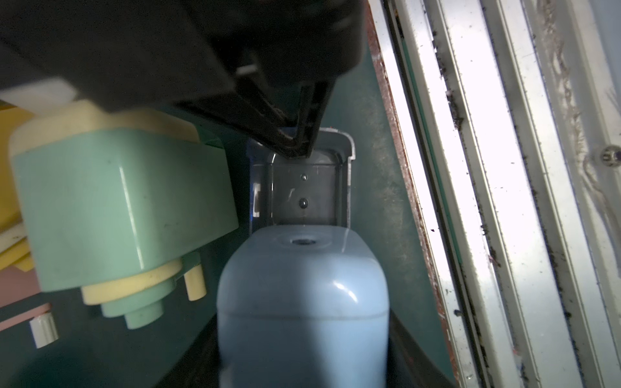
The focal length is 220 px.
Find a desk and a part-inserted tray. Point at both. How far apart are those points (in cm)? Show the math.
Desk: at (376, 201), depth ≈ 13.4 cm
Part-inserted tray: at (302, 188), depth ≈ 13.6 cm
Difference in the image plane ≈ 4.6 cm
Depth difference = 13.6 - 13.4 = 0.2 cm
Straight-line distance = sqrt(difference in the image plane^2 + depth difference^2) = sqrt(4.6^2 + 0.2^2) = 4.6 cm
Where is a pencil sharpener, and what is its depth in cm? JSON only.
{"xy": [302, 302], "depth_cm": 6.3}
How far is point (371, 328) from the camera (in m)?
0.065
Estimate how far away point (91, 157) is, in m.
0.072
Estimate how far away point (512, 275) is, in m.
0.124
